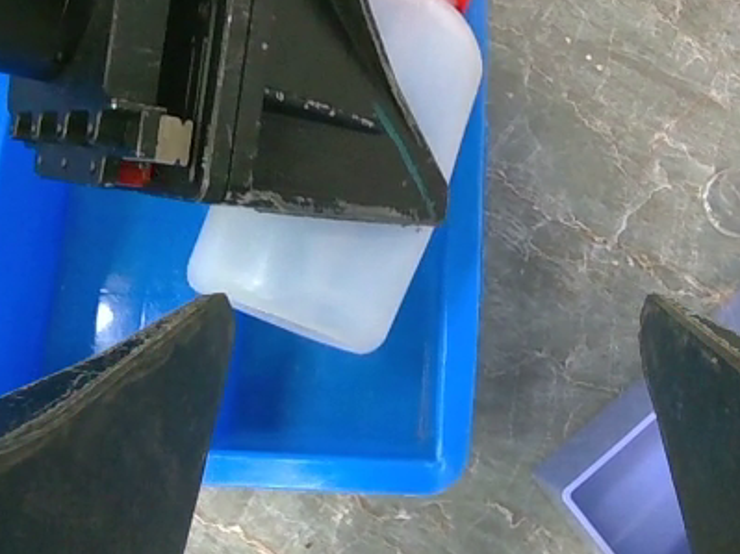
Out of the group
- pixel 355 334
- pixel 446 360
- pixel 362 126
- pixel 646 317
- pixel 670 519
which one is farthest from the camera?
pixel 670 519

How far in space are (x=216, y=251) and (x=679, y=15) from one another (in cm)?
27.3

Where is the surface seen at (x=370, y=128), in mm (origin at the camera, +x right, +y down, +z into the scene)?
(0, -38, 183)

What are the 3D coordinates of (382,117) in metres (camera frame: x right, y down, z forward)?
(0.004, -0.041, 0.185)

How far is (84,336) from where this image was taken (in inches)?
12.78

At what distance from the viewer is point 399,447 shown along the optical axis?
0.251 meters

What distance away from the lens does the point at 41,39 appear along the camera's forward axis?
0.486ft

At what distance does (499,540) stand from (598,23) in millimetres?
246

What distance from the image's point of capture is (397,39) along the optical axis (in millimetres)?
200

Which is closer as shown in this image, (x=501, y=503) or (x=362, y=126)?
(x=362, y=126)

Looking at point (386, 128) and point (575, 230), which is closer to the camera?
point (386, 128)

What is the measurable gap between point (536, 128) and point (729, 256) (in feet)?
0.358

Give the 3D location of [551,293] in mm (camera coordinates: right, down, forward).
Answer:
(83, 7, 326)

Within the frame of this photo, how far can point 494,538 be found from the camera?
1.027 feet

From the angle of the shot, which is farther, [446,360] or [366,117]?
[446,360]

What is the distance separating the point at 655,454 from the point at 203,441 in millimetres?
238

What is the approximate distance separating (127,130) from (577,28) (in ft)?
0.875

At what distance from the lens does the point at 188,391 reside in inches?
5.11

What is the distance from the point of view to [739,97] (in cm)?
33.6

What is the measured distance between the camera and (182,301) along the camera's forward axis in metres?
0.325

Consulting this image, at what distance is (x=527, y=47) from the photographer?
0.342 metres

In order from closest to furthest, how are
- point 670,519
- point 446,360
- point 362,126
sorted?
1. point 362,126
2. point 446,360
3. point 670,519

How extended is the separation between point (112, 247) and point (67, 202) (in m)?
0.028
